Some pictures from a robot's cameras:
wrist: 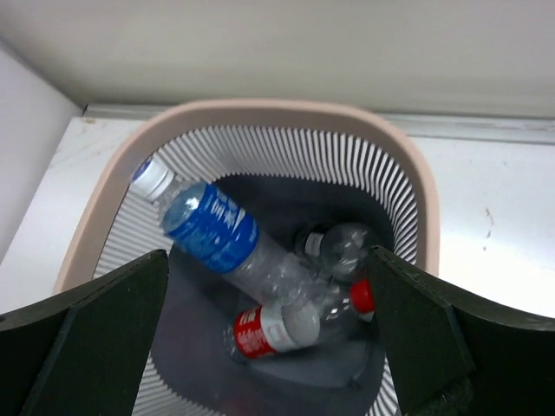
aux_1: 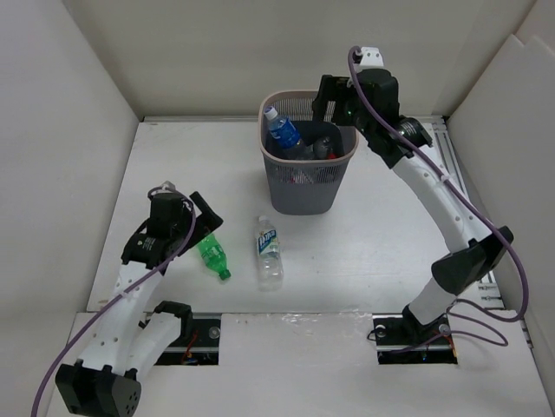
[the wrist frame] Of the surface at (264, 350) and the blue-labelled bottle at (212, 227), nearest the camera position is the blue-labelled bottle at (212, 227).
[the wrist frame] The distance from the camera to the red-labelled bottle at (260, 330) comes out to 0.398 meters.
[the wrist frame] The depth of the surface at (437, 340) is 0.082 meters.
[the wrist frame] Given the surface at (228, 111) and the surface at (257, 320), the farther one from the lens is the surface at (257, 320).
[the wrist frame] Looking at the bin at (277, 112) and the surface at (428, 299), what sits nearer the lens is the surface at (428, 299).
